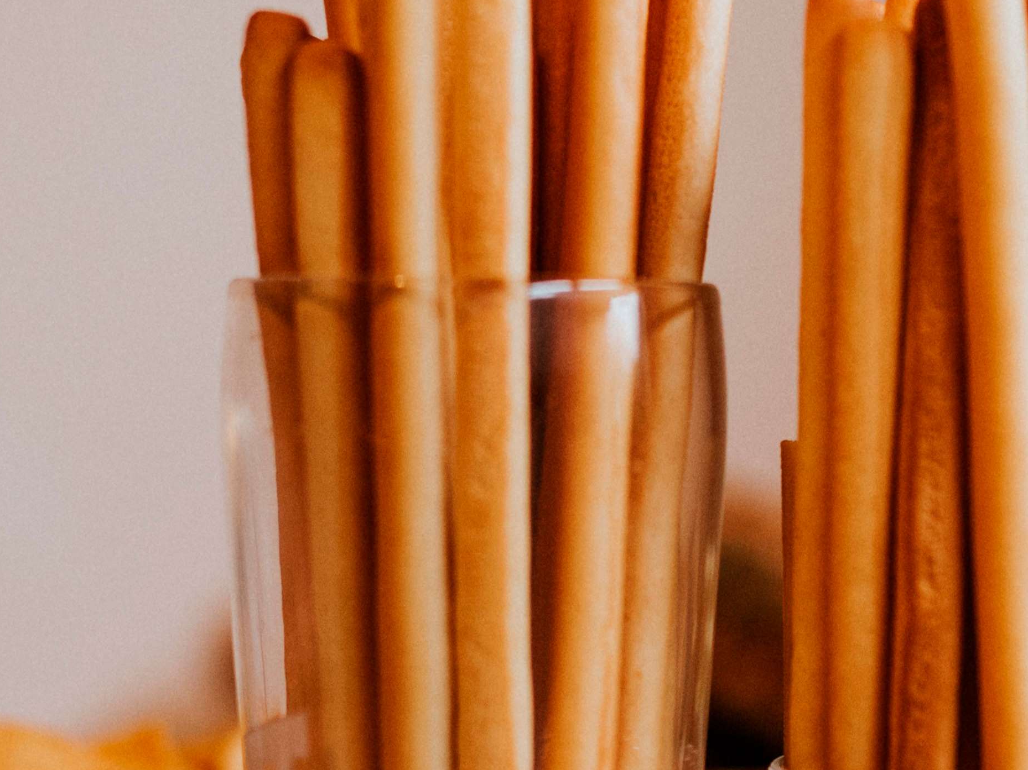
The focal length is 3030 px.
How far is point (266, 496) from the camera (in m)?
0.46
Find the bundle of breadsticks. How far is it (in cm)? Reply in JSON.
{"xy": [999, 516], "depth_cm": 44.2}
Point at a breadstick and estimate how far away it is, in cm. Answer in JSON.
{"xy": [405, 170], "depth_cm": 44.9}
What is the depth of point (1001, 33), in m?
0.44
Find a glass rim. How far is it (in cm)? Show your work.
Position in the image: (483, 286)
Opposite edges: (228, 286), (715, 291)
Apparent size = sqrt((715 - 228)^2 + (291 - 286)^2) = 487 px
True size: about 7.3 cm
Distance = focal length * true size / apparent size = 3030 * 7.3 / 487 = 45.4 cm
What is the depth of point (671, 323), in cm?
46.6
